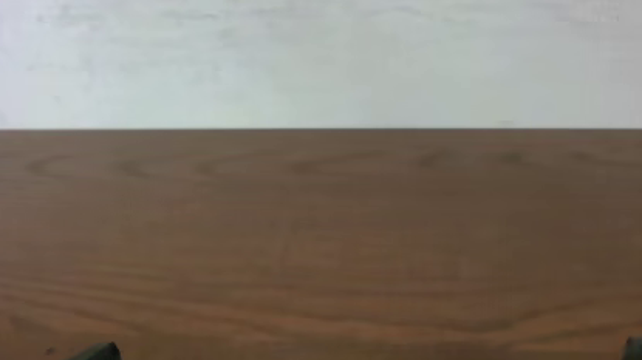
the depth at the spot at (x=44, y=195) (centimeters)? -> 52.2
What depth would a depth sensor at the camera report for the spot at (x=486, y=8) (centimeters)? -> 51.5
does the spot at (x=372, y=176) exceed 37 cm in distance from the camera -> yes
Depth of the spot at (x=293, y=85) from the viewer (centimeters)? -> 59.3
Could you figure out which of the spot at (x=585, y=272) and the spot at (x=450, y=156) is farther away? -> spot at (x=450, y=156)
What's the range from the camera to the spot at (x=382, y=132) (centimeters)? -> 59.5
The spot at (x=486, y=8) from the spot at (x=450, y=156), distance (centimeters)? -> 15.8
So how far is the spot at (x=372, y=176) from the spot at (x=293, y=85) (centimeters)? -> 16.2
